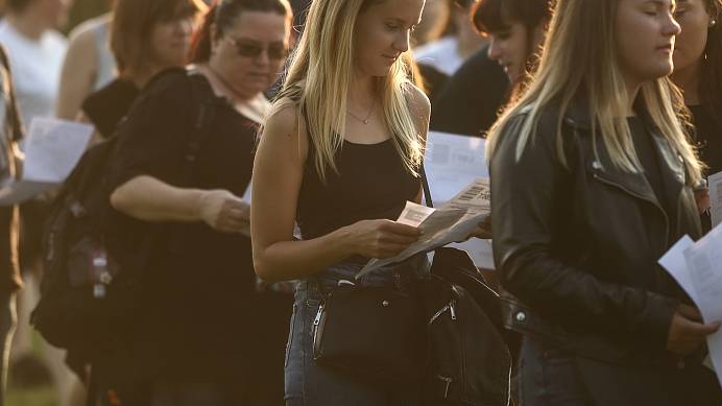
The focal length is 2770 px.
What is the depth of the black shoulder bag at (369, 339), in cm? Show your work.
Endpoints: (312, 337), (426, 337)
Real size ≈ 31.0 cm
Size in pixels = 426 − 312 = 114 px
Distance from the camera = focal length × real size / size in pixels = 2770 × 31.0 / 114 = 753.2 cm
